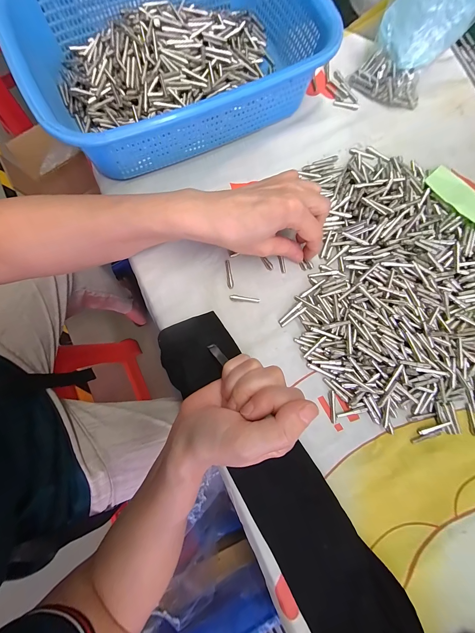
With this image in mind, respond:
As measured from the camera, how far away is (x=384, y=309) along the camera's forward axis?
0.257 meters

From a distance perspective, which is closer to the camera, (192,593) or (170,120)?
(170,120)

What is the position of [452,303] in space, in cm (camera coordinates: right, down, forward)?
(22.0, -1.4, 26.7)

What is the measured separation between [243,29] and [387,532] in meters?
0.543

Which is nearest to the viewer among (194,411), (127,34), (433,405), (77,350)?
(194,411)

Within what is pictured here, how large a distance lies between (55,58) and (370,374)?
1.524 ft

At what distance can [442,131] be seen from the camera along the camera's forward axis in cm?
30.8

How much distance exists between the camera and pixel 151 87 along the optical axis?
0.290 metres

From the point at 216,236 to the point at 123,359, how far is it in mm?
710

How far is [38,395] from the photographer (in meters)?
0.383

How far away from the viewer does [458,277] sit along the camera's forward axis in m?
0.265

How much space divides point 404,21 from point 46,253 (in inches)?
16.85

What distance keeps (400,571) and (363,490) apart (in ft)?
0.197

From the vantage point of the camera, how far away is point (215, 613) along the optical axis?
62.7 cm

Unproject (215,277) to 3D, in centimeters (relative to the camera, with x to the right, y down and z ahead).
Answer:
(-2.2, -3.9, 26.3)

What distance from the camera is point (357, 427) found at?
0.241m

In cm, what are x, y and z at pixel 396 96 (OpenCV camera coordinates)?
(18.2, -25.1, 29.9)

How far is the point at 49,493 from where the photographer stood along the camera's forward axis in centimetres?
32.8

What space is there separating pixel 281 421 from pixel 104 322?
3.654 ft

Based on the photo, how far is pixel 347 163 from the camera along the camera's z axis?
11.56 inches

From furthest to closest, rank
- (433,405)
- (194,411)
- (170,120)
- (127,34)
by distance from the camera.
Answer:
(127,34) → (433,405) → (170,120) → (194,411)

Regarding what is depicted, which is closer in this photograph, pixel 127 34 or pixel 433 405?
pixel 433 405

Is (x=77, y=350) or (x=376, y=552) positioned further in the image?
(x=77, y=350)
